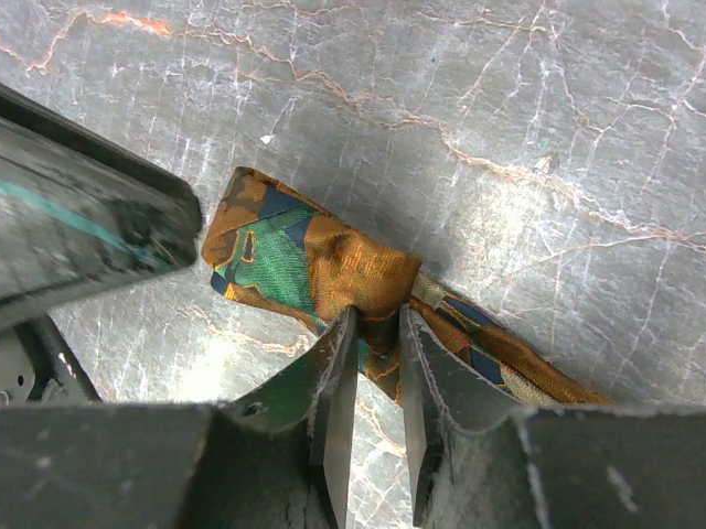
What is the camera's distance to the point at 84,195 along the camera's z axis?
8.5 centimetres

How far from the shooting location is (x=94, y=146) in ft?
0.326

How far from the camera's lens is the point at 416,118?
15.5 centimetres

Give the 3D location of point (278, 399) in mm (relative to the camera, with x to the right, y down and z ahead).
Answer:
(-12, 22, 80)

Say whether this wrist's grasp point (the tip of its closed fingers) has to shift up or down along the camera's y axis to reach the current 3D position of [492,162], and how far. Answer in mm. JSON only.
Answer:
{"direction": "up", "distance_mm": 48}

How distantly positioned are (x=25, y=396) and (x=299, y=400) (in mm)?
256

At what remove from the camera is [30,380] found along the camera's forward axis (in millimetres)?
264

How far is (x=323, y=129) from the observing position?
175 millimetres

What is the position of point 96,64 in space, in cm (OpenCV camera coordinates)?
(-12.9, -10.1, 24.9)

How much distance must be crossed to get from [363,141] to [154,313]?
0.129 meters

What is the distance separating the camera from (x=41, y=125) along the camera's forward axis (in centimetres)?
9.6

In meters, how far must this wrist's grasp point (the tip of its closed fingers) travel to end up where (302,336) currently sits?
0.042

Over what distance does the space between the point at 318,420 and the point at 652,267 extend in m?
0.100

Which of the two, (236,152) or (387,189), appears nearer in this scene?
(387,189)

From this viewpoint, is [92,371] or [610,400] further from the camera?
[92,371]

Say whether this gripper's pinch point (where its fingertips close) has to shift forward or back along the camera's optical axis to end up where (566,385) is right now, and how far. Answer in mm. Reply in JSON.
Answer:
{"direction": "back", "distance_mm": 22}

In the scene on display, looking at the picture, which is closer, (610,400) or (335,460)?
(335,460)

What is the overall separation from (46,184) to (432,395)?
0.244 ft

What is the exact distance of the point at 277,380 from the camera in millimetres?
91

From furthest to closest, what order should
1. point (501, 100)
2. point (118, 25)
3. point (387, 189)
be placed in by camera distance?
1. point (118, 25)
2. point (387, 189)
3. point (501, 100)

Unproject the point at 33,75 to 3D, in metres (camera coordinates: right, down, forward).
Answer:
(-0.180, -0.107, 0.281)

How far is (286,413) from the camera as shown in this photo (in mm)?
72

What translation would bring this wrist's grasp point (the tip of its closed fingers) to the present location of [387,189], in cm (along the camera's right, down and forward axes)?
(0.4, -4.3, 1.2)

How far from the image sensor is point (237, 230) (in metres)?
0.153

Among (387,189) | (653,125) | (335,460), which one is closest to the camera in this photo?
(335,460)

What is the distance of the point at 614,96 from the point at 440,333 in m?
0.082

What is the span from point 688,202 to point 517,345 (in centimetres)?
5.8
